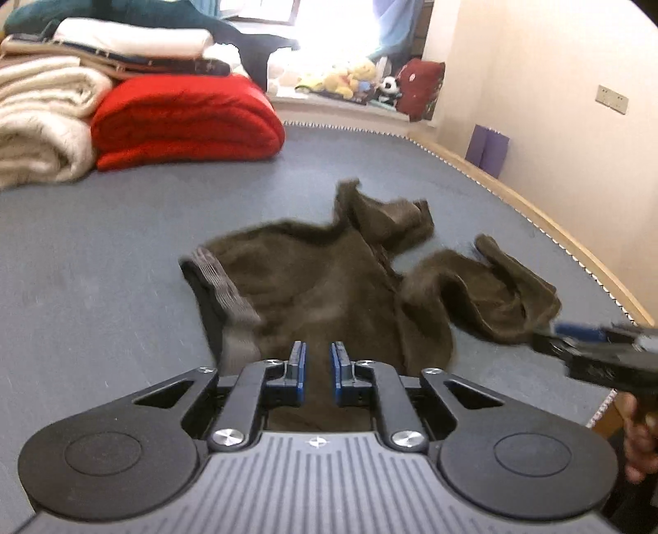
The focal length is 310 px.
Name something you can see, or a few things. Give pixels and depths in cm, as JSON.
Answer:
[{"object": "grey striped elastic waistband", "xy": [224, 284], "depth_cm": 41.0}, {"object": "blue-grey quilted mattress", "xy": [103, 247], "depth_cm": 43.8}]

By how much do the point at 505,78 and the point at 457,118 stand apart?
443 millimetres

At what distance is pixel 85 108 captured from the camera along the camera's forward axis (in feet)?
1.93

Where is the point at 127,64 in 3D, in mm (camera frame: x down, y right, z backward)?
(-652, -603, -633)

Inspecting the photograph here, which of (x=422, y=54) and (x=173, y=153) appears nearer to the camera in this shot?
(x=173, y=153)

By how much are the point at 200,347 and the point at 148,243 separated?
251mm

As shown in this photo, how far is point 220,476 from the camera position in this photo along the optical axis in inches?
1.84

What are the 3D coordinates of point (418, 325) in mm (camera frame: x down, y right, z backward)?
(69, 129, -391)

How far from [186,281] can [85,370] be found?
19.8 cm

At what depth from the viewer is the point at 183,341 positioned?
1.087 ft

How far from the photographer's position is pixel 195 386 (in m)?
0.08

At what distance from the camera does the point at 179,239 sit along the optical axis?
0.50m

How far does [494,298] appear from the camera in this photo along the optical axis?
52.4 cm

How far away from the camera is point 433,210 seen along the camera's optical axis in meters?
0.81

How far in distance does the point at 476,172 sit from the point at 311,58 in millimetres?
1258

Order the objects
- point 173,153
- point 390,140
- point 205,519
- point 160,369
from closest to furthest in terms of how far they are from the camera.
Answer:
1. point 205,519
2. point 160,369
3. point 173,153
4. point 390,140

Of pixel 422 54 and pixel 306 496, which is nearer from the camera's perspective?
pixel 306 496

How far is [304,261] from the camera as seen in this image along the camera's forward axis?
1.596ft
